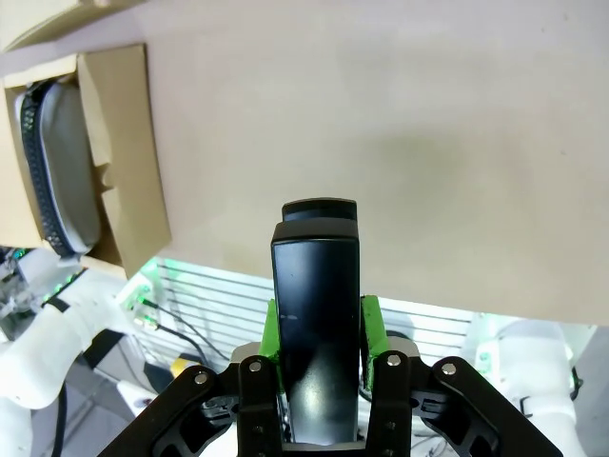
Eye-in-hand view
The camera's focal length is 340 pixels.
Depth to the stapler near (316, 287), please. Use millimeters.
108 mm
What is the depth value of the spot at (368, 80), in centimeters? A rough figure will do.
26 cm
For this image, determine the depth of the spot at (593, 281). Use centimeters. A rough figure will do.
27 cm
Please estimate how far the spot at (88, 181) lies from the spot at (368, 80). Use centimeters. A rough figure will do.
32 cm
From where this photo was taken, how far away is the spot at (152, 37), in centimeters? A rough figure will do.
29 cm
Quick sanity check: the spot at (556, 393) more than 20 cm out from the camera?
yep
